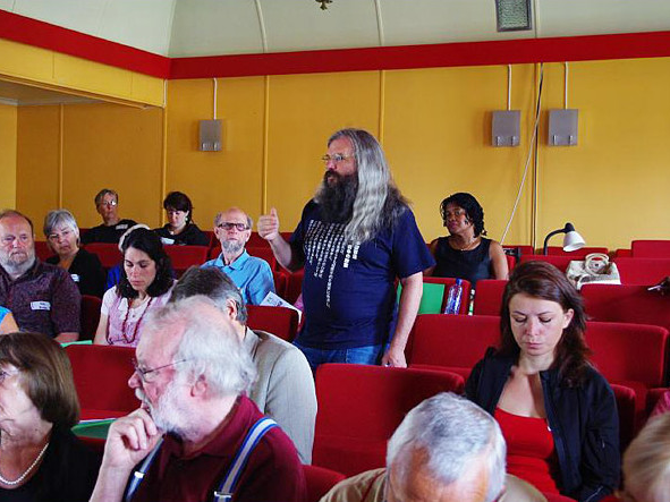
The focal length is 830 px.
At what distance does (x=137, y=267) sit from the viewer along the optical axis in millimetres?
4004

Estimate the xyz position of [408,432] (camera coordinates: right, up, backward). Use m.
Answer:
(0.14, -0.33, -1.52)

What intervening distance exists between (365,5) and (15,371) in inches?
291

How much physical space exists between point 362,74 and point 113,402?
21.2 feet

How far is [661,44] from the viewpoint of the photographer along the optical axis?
307 inches

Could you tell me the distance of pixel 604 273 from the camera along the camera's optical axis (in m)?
5.44

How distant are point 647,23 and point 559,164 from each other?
5.15 feet

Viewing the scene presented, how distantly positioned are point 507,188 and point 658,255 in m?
1.73

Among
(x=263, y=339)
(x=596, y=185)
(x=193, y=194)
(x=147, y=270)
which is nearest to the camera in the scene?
(x=263, y=339)

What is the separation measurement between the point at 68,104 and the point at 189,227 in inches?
148

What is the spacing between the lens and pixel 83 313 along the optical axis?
4575mm

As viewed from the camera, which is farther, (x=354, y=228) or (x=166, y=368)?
(x=354, y=228)

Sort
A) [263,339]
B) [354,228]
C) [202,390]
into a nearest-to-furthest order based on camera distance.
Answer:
1. [202,390]
2. [263,339]
3. [354,228]

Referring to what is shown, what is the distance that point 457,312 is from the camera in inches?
181

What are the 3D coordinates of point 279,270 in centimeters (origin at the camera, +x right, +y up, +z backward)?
(-47, -16, -705)

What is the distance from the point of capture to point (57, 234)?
16.9ft

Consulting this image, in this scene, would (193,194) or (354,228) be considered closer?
(354,228)

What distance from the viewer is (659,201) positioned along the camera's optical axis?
7893 mm

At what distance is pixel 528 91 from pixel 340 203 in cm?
560

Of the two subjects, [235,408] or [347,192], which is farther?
[347,192]

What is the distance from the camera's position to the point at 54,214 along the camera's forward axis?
5296 millimetres

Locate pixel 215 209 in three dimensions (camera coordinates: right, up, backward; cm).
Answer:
(-140, 49, -972)

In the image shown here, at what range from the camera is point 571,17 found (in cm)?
812
